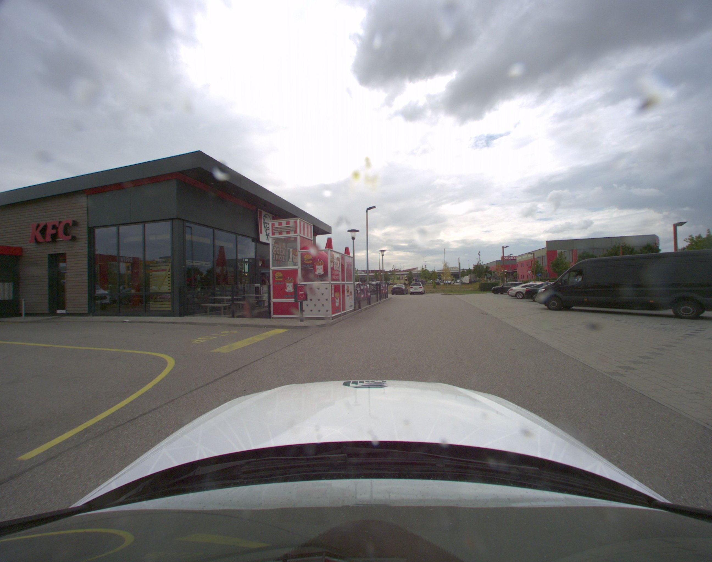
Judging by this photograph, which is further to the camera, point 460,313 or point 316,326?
point 460,313

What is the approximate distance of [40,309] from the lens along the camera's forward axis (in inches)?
514

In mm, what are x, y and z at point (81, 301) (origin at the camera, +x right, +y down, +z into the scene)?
(-12996, 1034, 12396)

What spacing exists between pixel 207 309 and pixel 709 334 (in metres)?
16.6

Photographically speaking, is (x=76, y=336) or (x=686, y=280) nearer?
(x=76, y=336)

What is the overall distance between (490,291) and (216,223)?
34.1 meters

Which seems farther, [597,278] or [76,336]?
[597,278]

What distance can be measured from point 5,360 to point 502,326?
1263cm

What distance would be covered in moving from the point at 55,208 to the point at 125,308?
731 centimetres

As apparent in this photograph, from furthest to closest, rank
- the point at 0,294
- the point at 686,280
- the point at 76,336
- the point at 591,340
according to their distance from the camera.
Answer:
the point at 0,294 → the point at 686,280 → the point at 76,336 → the point at 591,340

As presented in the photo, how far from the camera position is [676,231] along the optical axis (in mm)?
20840

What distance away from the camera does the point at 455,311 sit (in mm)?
13310

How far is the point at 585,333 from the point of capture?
7.74 metres

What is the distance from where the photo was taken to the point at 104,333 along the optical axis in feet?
27.1

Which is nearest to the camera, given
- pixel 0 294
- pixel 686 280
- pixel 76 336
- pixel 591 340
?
pixel 591 340

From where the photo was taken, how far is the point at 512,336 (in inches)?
289

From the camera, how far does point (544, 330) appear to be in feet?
27.3

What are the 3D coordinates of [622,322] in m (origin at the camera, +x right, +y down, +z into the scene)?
(9.24, 1.50, 9.43)

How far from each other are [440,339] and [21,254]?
2016cm

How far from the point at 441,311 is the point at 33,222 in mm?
20728

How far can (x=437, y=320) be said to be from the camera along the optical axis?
10.2 meters

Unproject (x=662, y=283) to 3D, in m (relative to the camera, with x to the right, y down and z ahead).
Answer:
(12.17, 0.16, 10.74)

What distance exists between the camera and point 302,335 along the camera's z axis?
24.1ft
